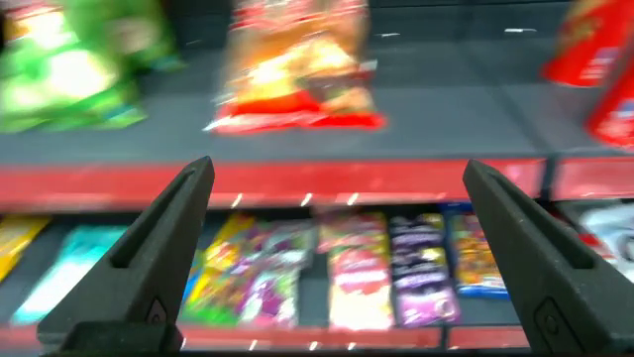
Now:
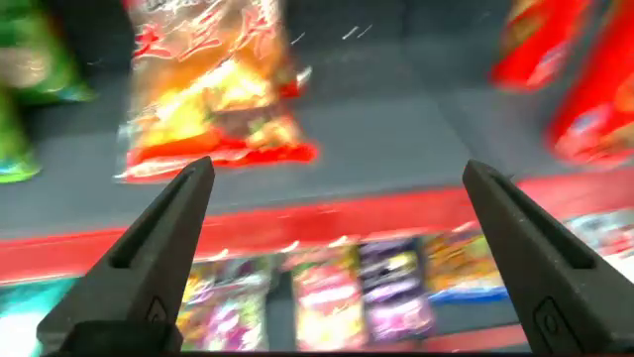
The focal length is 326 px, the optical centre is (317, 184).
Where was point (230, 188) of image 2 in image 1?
[308, 143]
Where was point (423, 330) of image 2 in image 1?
[449, 319]
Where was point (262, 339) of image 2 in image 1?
[294, 311]
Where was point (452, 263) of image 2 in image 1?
[485, 259]
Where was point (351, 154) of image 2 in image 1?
[412, 126]
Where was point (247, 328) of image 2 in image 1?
[281, 299]
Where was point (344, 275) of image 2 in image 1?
[376, 260]
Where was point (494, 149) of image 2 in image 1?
[543, 133]
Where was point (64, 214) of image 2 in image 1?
[170, 150]
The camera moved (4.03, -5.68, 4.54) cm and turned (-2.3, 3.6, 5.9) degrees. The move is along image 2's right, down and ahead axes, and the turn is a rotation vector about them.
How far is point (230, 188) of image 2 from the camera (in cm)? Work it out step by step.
Match in image 1: (308, 143)
Lens distortion: small
Corrected for the turn = (308, 143) rotated by (2.3, -3.6, -5.9) degrees = (282, 132)
Shift in y = 132 - 188 = -56 px
Pixels from centre = 132 - 184 = -52 px
Depth = (focal length * move down - pixels from centre * move ahead) / shift = (326 * (-5.68) - (-52) * 4.54) / (-56) = (-1851.68 - (-236.08)) / (-56) = -1615.6 / (-56) = 28.8 cm
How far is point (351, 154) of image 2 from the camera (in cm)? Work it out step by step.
Match in image 1: (412, 126)
Lens distortion: small
Corrected for the turn = (412, 126) rotated by (2.3, -3.6, -5.9) degrees = (384, 105)
Shift in y = 105 - 154 = -49 px
Pixels from centre = 105 - 184 = -79 px
Depth = (focal length * move down - pixels from centre * move ahead) / shift = (326 * (-5.68) - (-79) * 4.54) / (-49) = (-1851.68 - (-358.66)) / (-49) = -1493.02 / (-49) = 30.5 cm
